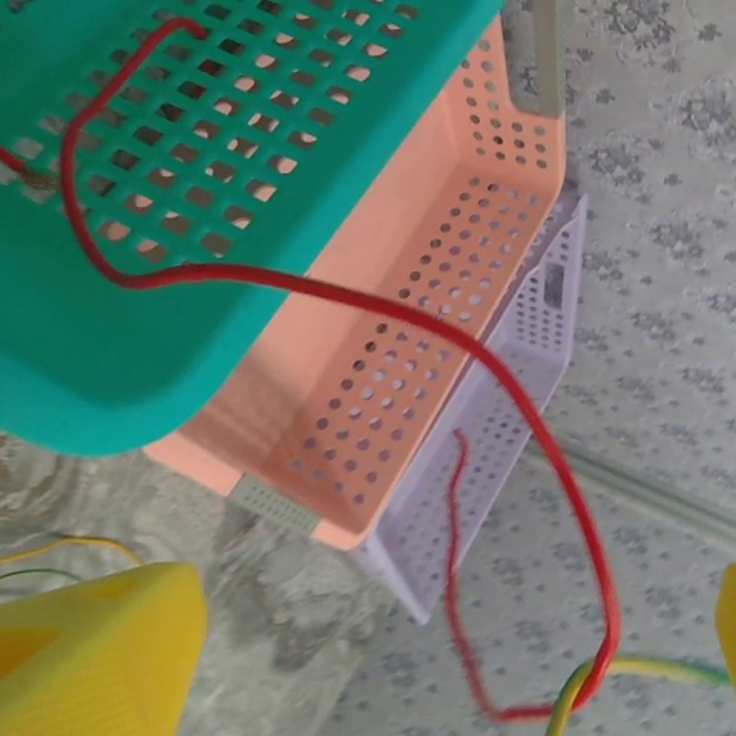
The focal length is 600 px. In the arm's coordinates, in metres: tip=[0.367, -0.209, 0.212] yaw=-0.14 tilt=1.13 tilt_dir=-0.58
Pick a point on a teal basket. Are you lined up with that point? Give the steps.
Teal basket: pixel (312, 88)
Spot straight below the gripper: (67, 392)
Error right in the image ≈ 0.124 m
Error up in the image ≈ 0.007 m
Image right, in the arm's axes = (cos(yaw), sin(yaw)) = (cos(-0.14), sin(-0.14)) = (0.990, -0.140)
Image up, in the arm's axes = (-sin(yaw), cos(yaw)) = (0.140, 0.990)
Move = error right × image right + error up × image up = 0.124 × (0.990, -0.140) + 0.007 × (0.140, 0.990) = (0.124, -0.010) m
Goal = tip + move = (0.367, -0.209) + (0.124, -0.010) = (0.491, -0.219) m
Distance to move = √(0.124² + (-0.010)²) = 0.124 m
Lined up (within 0.02 m)? 0.124 ≥ 0.02, so no
